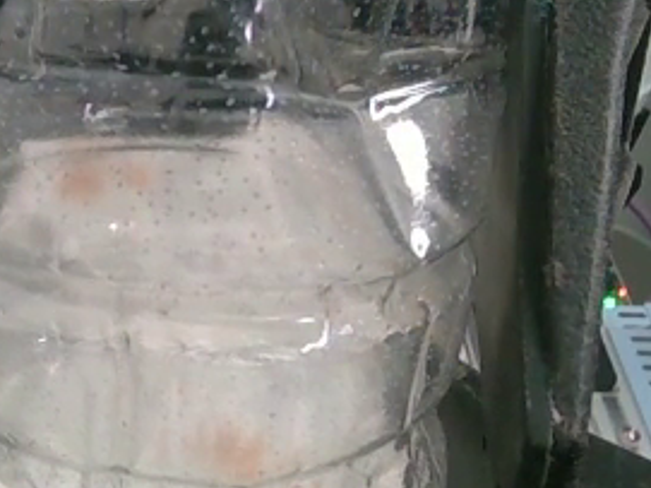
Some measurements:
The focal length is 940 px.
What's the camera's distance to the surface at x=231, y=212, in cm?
8.3 cm.
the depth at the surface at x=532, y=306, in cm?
9.1 cm.
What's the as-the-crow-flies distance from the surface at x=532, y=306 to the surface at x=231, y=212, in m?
0.029 m.
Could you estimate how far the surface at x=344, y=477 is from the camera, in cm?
9.6 cm.
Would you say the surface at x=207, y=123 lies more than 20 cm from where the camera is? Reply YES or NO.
NO.
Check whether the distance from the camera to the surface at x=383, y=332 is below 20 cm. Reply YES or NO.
YES.
